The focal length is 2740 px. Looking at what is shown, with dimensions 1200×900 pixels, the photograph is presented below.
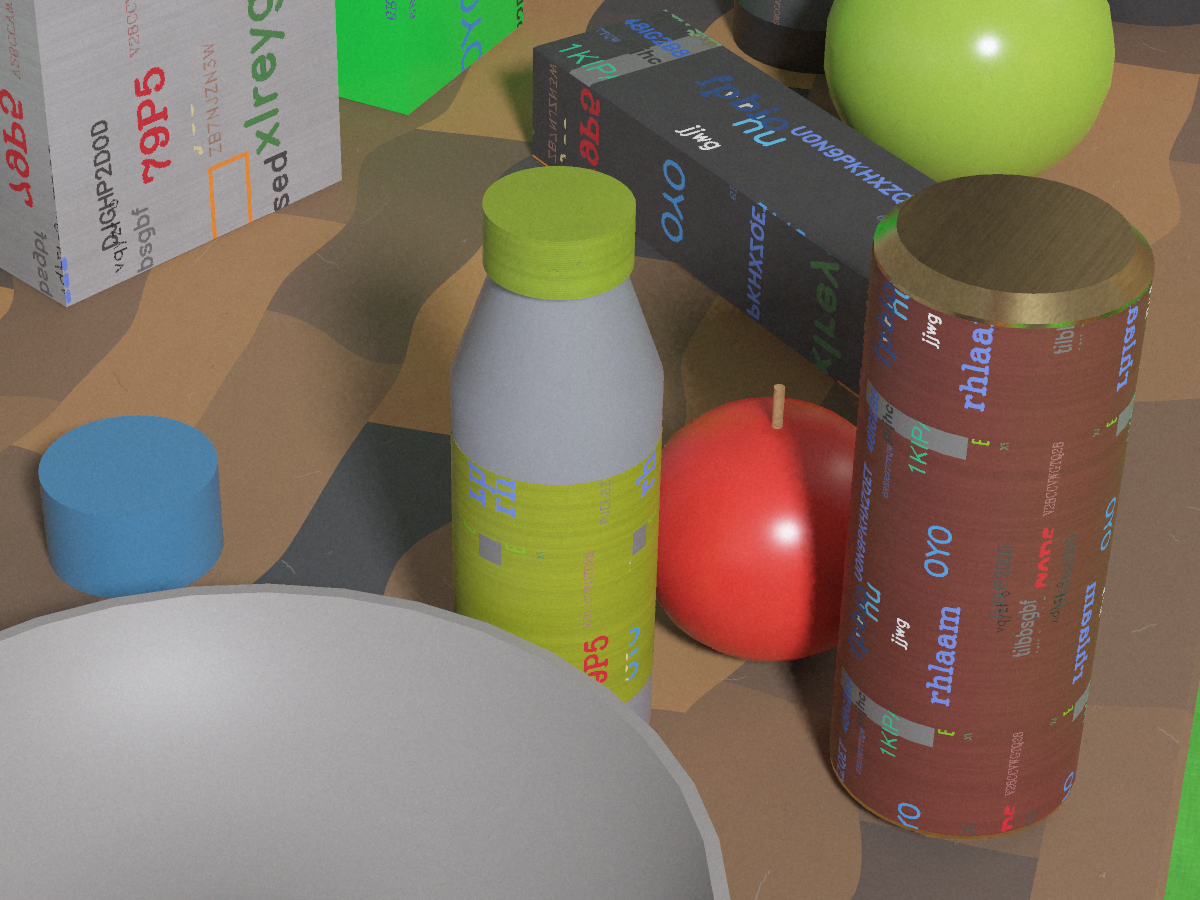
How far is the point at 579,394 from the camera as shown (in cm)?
53.7

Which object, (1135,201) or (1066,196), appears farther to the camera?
(1135,201)

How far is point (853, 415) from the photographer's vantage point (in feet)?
2.318

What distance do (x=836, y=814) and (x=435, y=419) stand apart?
174 millimetres

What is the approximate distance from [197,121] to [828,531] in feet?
0.819

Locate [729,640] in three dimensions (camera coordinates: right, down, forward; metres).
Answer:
(0.028, 0.042, 0.602)

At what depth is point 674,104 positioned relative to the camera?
76.7 cm

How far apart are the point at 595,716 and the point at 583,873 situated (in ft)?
0.103

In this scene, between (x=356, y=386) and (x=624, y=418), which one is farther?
(x=356, y=386)

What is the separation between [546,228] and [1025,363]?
95 mm

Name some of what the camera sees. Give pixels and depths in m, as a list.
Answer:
- can [984, 499]: 0.521 m
- bottle [560, 431]: 0.539 m

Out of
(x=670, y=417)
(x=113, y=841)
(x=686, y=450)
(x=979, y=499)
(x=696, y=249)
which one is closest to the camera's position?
(x=979, y=499)

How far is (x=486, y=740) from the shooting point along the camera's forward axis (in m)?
0.561

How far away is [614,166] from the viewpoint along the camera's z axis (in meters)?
0.778

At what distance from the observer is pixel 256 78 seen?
75.9cm

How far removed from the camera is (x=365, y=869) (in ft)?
1.830

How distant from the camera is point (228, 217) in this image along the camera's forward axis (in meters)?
0.773

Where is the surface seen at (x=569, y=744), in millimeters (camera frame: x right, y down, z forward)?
(-6, 59, 551)
